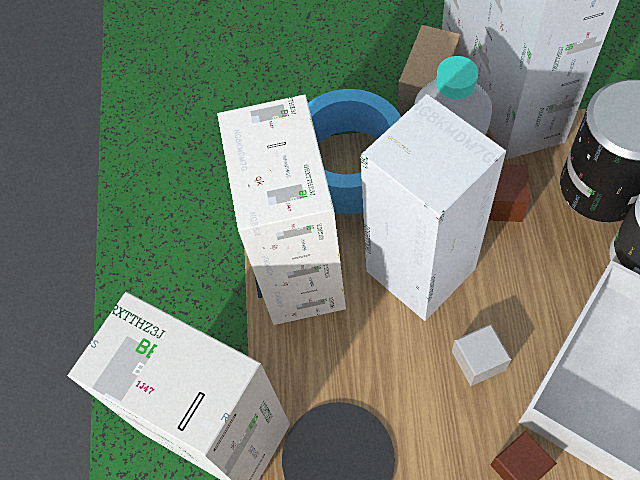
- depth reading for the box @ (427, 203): 48.3 centimeters
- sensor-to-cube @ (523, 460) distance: 56.4 centimeters
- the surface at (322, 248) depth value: 54.4 centimeters
